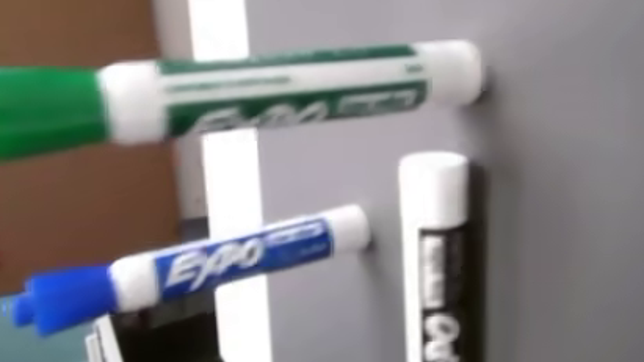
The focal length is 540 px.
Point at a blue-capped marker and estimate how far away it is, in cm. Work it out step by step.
Pixel: (63, 298)
Edges: (8, 314), (366, 216)
Size in pixels = √((366 - 8)² + (314 - 216)²) = 371 px
True size ≈ 11.8 cm
Depth = focal length × true size / size in pixels = 540 × 11.8 / 371 = 17.2 cm
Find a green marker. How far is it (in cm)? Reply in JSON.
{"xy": [14, 113], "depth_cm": 9.6}
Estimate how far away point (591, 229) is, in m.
0.120
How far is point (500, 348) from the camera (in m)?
0.153
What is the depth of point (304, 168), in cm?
25.6
